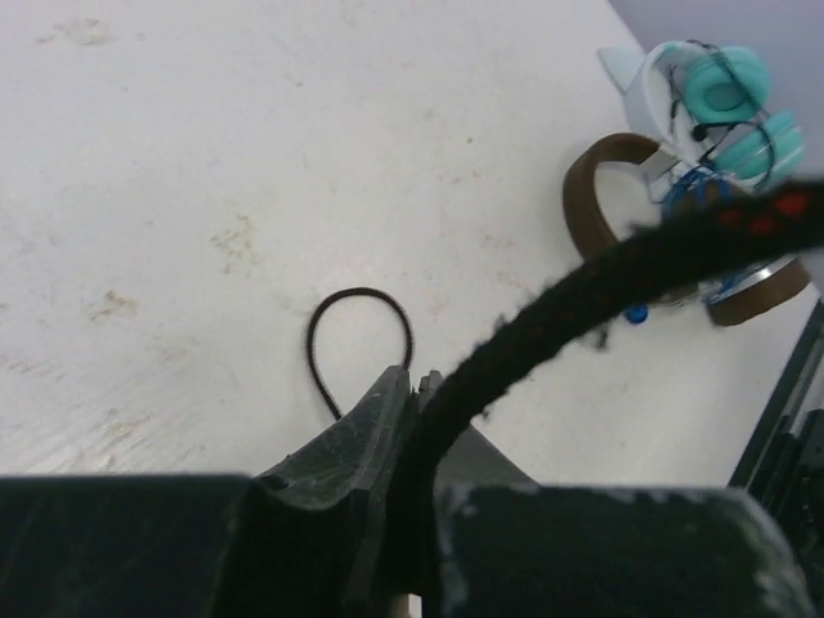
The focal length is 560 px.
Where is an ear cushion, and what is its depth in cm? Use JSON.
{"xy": [716, 102], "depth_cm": 58.6}
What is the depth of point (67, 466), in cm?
23.7
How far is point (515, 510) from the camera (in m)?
0.032
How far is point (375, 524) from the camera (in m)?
0.076
